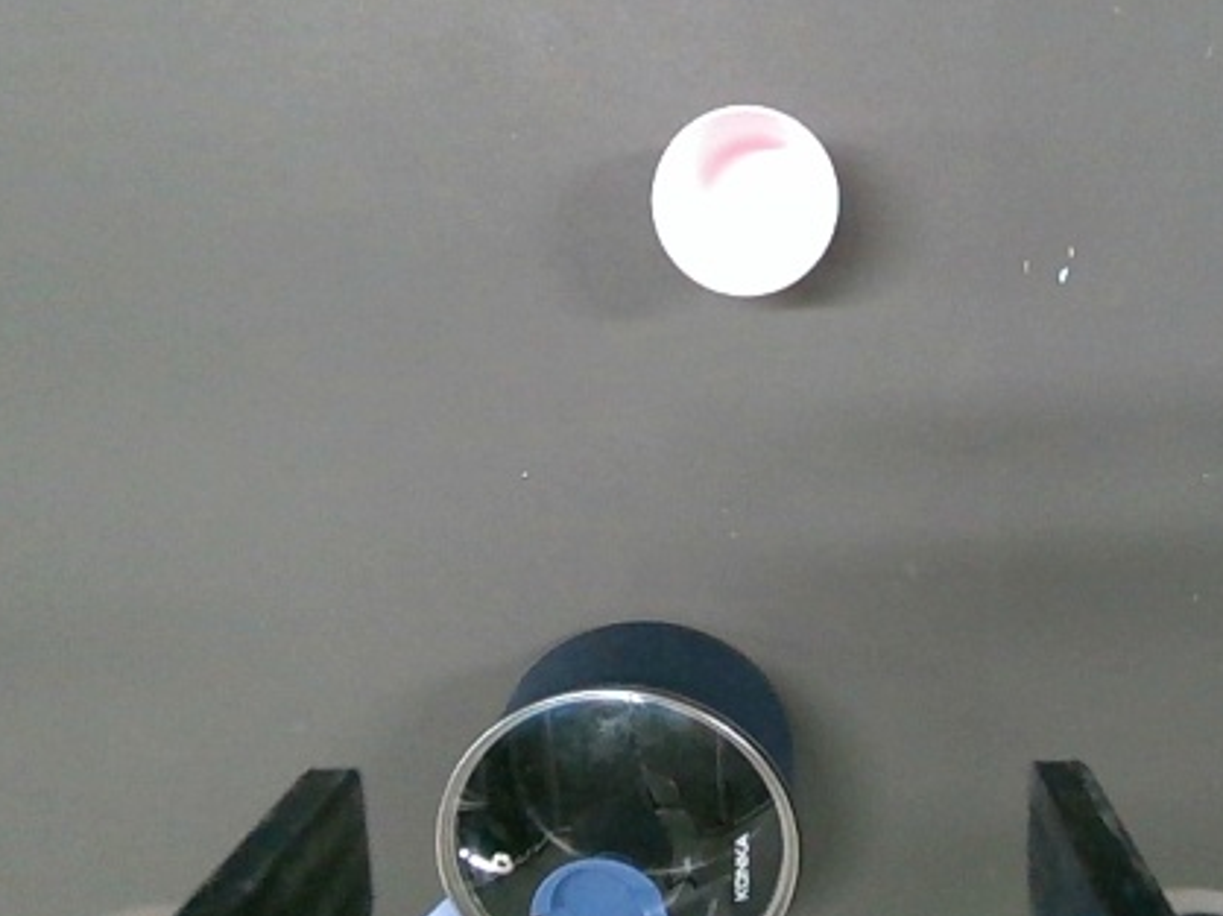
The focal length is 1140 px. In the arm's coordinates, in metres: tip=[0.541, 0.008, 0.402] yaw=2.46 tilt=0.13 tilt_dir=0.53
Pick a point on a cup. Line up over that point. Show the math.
Cup: pixel (741, 203)
Spot straight below the gripper: (788, 368)
Gap right in the picture ≈ -0.019 m
Gap up in the picture ≈ 0.082 m
Picture right, in the arm's axes = (cos(yaw), sin(yaw)) = (cos(2.46), sin(2.46)) = (-0.777, 0.630)
Picture up, in the arm's axes = (-sin(yaw), cos(yaw)) = (-0.630, -0.777)
Move = gap right × picture right + gap up × picture up = -0.019 × (-0.777, 0.630) + 0.082 × (-0.630, -0.777) = (-0.037, -0.076) m
Goal = tip + move = (0.541, 0.008) + (-0.037, -0.076) = (0.504, -0.068) m
Length of the move = √((-0.037)² + (-0.076)²) = 0.085 m
Already lined up (within 0.02 m)? 0.085 ≥ 0.02, so no
